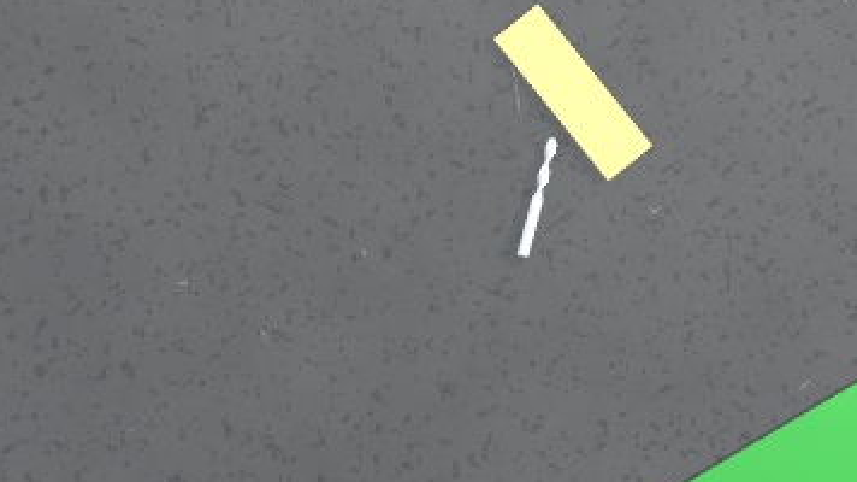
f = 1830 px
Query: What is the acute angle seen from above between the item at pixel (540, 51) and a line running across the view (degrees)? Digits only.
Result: 51
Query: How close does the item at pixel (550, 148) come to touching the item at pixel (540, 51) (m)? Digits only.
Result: 0.007
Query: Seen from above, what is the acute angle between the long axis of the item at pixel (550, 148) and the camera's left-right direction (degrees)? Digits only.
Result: 75
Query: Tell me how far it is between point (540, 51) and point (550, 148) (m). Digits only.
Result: 0.047
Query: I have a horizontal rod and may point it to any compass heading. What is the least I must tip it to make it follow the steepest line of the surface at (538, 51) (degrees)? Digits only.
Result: 0
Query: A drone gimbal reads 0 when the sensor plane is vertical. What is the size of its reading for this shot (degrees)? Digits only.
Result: 83
